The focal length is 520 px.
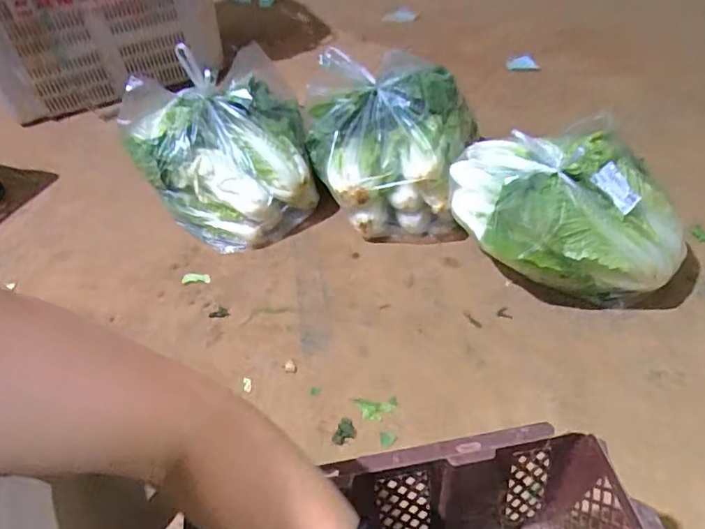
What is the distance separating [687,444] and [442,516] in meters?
0.394

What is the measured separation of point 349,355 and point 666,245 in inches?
19.33

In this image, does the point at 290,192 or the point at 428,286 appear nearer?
the point at 428,286

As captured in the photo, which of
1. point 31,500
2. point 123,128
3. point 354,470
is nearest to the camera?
point 31,500

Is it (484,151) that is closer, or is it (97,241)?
(484,151)

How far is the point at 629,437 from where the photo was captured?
2.241 feet

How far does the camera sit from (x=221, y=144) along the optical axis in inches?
37.70

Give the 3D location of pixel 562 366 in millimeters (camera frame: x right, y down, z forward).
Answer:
(303, 146, 755)

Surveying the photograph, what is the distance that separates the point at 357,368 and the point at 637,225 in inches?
17.98

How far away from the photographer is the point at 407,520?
0.482m

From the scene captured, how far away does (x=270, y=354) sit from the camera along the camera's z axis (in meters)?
0.830

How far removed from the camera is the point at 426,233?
3.139ft

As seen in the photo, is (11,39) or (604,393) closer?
(604,393)

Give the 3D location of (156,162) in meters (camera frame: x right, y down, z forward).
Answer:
(-0.359, -0.186, 0.957)

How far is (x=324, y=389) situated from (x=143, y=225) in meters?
0.650

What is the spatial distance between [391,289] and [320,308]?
0.396 feet

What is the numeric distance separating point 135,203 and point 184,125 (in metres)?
0.348

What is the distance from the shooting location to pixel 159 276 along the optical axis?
1000 millimetres

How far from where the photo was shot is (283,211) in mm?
979

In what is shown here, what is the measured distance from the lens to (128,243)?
118.7 cm

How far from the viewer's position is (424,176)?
919 mm

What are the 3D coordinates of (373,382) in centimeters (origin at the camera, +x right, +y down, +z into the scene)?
(3.1, 17.3, 77.1)

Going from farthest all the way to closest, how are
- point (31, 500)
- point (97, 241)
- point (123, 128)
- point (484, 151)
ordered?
point (97, 241)
point (123, 128)
point (484, 151)
point (31, 500)
